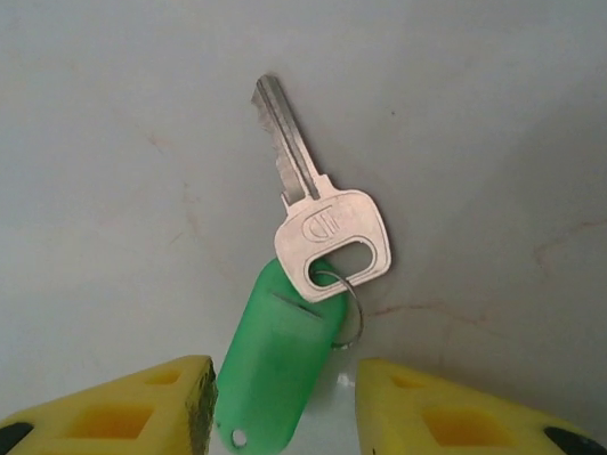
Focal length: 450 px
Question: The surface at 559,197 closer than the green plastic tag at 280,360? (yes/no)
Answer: yes

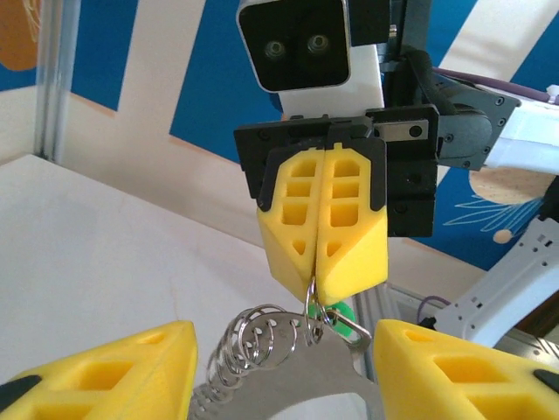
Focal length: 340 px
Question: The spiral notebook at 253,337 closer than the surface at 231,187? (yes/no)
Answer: yes

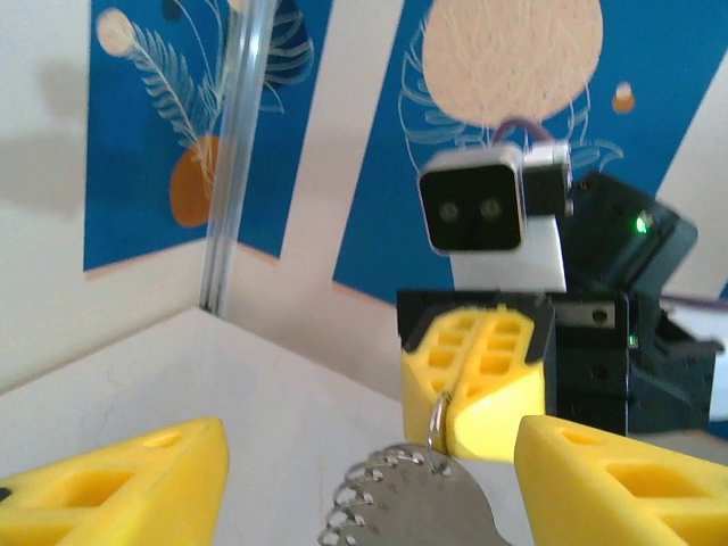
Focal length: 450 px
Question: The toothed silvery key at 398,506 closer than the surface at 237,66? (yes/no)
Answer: yes

